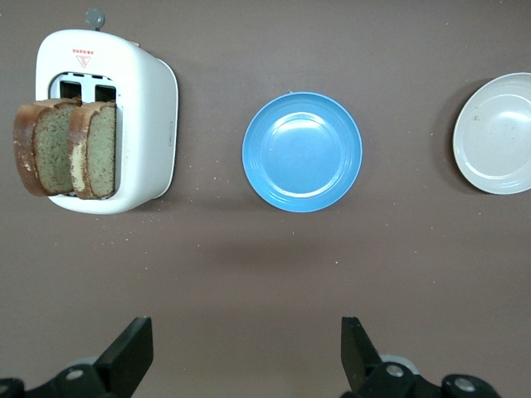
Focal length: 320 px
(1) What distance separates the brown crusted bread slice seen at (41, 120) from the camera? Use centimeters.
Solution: Around 32.5 cm.
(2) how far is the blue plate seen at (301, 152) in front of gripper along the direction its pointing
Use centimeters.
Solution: Around 39.5 cm.
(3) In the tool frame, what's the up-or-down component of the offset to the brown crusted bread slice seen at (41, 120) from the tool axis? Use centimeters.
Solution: 13.1 cm up.
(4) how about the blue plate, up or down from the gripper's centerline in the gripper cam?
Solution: Up.
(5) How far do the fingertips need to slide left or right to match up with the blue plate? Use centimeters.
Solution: 6.6 cm right.
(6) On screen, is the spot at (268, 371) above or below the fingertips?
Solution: Below.
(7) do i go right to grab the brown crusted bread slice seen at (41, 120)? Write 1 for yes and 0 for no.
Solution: 0
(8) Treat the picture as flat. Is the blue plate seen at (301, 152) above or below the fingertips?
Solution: Above.
